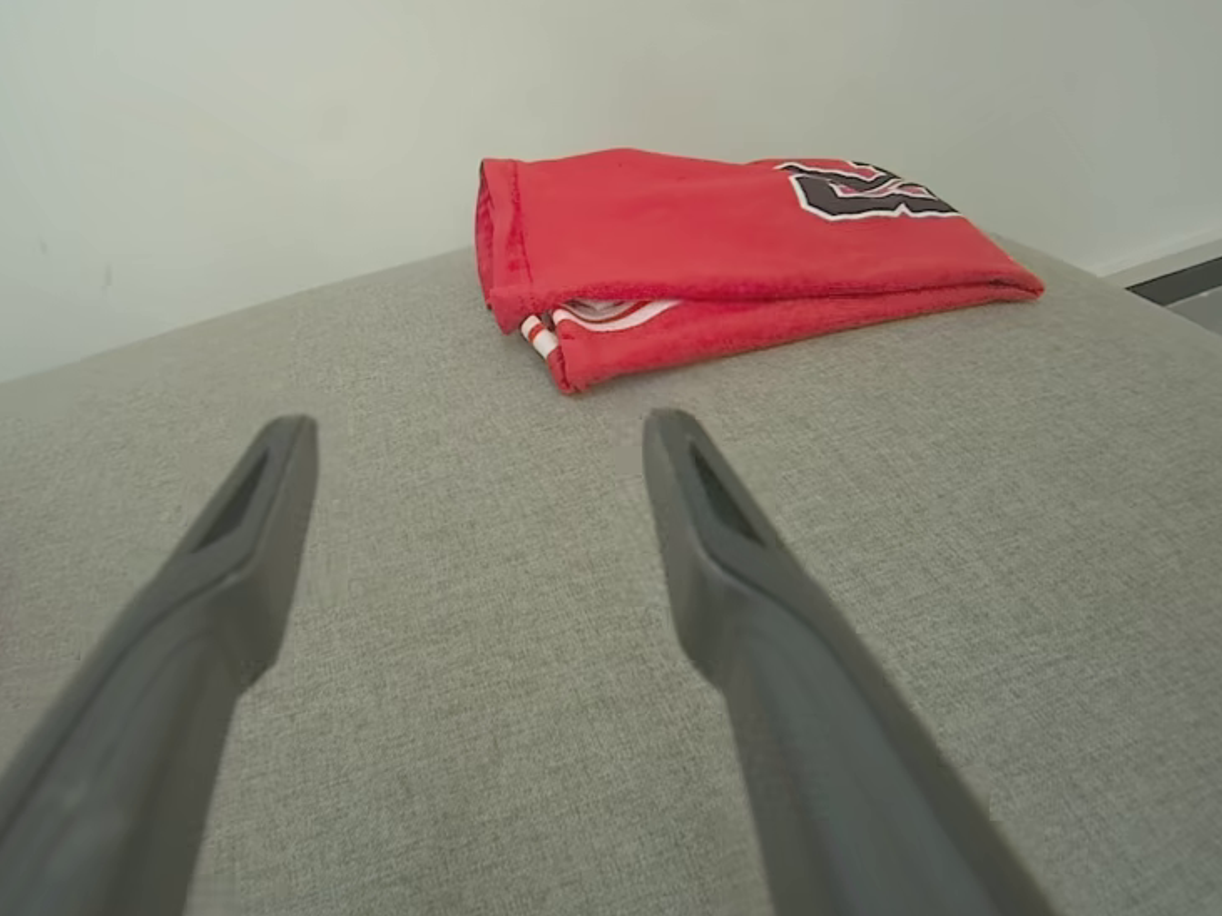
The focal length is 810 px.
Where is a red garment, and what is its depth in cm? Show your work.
Location: (661, 258)
Endpoints: (479, 279), (988, 239)
Size in the image = sqrt((988 - 479)^2 + (279 - 239)^2) = 511 px
Real size: about 21.6 cm
Depth = focal length * real size / size in the image = 810 * 21.6 / 511 = 34.2 cm
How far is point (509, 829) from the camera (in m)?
0.187
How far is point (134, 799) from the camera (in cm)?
6.1
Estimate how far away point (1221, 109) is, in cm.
75.5
